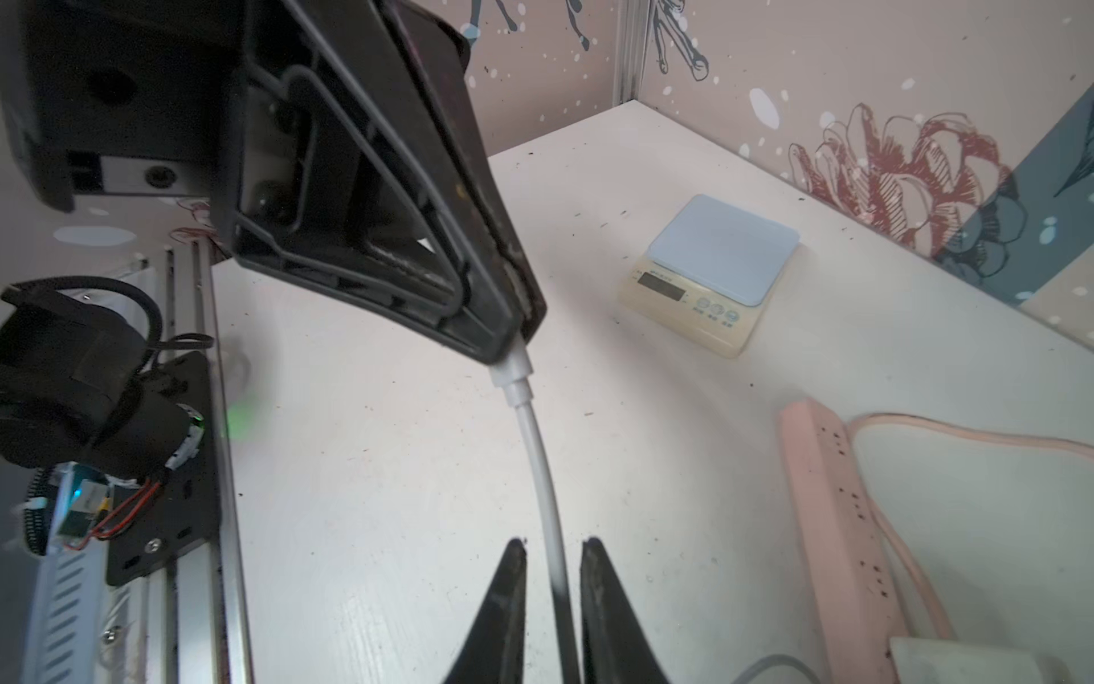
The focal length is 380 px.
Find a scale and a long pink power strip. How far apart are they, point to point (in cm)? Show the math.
Scale: pixel (701, 281), depth ≈ 39.1 cm
Long pink power strip: pixel (841, 535), depth ≈ 24.6 cm
Gap across the image ≈ 17.5 cm
Depth gap = 39.1 - 24.6 = 14.5 cm
Straight-line distance = √(gap across the image² + depth gap²) = √(17.5² + 14.5²) = 22.7 cm
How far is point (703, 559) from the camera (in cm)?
27.5
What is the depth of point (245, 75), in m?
0.077
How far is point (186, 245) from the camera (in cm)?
52.0
